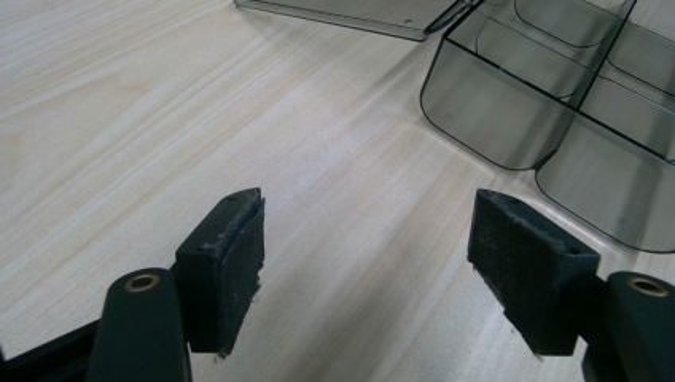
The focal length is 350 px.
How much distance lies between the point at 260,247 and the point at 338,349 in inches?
2.04

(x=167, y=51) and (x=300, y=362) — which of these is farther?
(x=167, y=51)

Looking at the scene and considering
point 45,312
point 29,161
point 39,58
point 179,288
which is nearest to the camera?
point 179,288

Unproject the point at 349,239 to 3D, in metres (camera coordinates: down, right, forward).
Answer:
(0.019, 0.005, 0.138)

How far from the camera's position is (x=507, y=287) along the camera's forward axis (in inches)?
3.13

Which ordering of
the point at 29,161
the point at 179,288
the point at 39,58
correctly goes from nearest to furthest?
the point at 179,288
the point at 29,161
the point at 39,58

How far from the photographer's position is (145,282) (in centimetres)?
6.7

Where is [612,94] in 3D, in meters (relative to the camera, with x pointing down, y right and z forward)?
(-0.055, 0.156, 0.195)

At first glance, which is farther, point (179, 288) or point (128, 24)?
point (128, 24)

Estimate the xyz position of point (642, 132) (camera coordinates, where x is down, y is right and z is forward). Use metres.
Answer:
(-0.031, 0.162, 0.182)

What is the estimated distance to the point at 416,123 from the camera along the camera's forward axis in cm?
17.1

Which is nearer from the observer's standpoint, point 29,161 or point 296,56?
point 29,161

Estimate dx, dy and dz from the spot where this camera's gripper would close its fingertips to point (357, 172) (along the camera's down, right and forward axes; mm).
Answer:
(-16, -1, 40)

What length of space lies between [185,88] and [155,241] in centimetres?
7.9

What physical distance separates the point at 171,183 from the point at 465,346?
0.426ft

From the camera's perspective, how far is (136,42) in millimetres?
180

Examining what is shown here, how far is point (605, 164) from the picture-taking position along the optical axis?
0.555ft

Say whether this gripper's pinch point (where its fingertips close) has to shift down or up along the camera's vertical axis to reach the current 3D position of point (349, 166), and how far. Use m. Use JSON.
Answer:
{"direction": "up", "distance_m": 0.019}

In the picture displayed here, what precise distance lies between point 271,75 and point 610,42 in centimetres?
21.0

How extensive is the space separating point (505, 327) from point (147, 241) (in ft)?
0.45

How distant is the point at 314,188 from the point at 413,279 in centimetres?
5.4

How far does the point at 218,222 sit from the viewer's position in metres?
0.08

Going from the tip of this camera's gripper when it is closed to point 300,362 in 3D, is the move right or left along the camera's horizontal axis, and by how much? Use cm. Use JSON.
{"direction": "left", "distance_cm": 2.2}

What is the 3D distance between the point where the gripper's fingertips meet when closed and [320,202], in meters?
0.04

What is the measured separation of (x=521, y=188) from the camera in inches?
6.23

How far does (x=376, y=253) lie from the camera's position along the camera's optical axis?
0.14 meters

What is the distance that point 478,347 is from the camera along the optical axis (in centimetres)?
12.2
